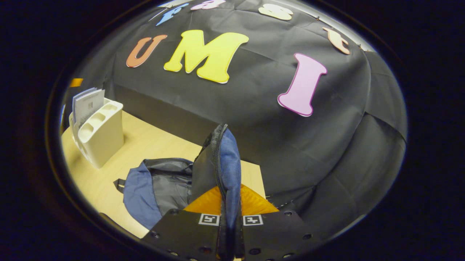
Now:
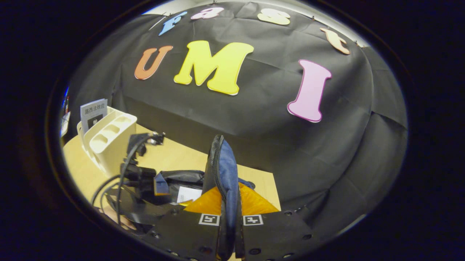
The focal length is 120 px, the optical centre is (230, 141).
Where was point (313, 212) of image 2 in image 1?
[299, 208]
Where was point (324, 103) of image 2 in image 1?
[317, 98]
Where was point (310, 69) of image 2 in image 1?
[305, 63]
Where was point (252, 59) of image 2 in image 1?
[246, 49]
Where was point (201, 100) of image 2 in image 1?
[189, 87]
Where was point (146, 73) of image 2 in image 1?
[137, 61]
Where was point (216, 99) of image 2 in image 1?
[205, 87]
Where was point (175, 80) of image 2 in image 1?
[165, 67]
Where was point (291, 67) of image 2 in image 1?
[286, 60]
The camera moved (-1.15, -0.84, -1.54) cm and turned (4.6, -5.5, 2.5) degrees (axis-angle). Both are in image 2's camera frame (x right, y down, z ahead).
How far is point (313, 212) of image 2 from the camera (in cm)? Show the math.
In image 1: (299, 208)
Lens distortion: too large to triangulate
Depth by eye ≈ 48.7 cm
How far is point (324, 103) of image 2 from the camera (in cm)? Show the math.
In image 1: (317, 98)
Lens distortion: too large to triangulate
Depth by eye ≈ 36.9 cm
